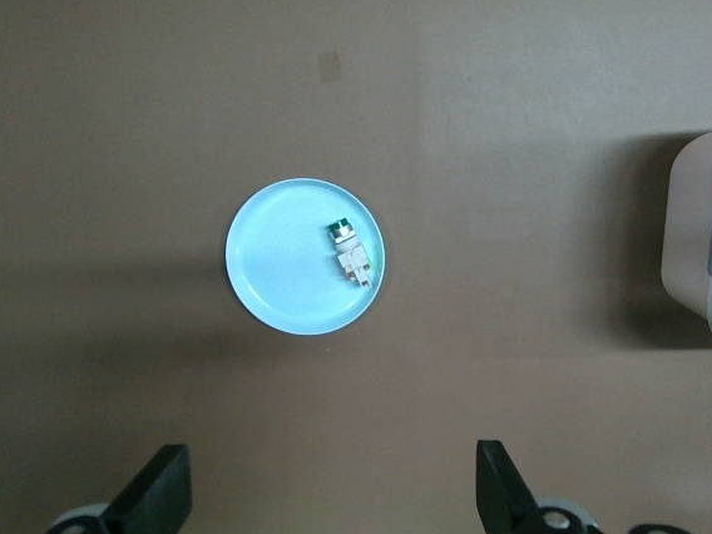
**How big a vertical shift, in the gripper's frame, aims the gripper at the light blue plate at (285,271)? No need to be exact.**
Up: 24 millimeters

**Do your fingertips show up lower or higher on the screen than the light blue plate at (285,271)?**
Lower

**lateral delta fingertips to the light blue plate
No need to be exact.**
Left: 87 millimeters

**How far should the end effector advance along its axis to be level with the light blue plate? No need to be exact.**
417 millimeters

